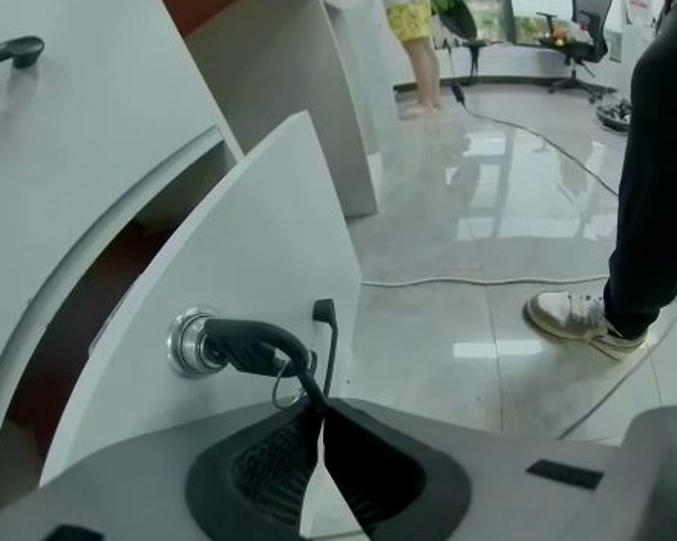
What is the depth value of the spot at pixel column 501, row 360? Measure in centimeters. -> Approximately 39.7 centimeters.
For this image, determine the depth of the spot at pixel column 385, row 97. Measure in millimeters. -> Somewhere near 1299 millimeters.
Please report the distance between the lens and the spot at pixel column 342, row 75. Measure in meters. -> Its depth is about 0.497 meters.
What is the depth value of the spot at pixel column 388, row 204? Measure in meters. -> It's 0.844 meters away.
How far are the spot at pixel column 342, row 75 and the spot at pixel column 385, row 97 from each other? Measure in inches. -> roughly 41.4 inches
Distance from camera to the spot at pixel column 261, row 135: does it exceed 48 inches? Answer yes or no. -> No
